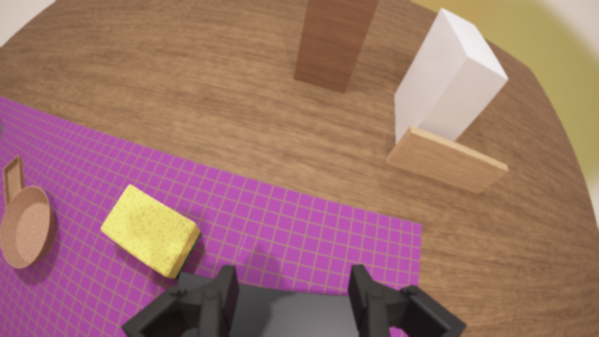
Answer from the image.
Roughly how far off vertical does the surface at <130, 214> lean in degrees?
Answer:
90 deg.
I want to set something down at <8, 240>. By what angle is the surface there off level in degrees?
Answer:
65 deg.
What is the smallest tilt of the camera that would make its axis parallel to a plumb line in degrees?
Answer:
32 deg.
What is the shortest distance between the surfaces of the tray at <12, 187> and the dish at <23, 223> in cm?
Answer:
1.0 centimetres.
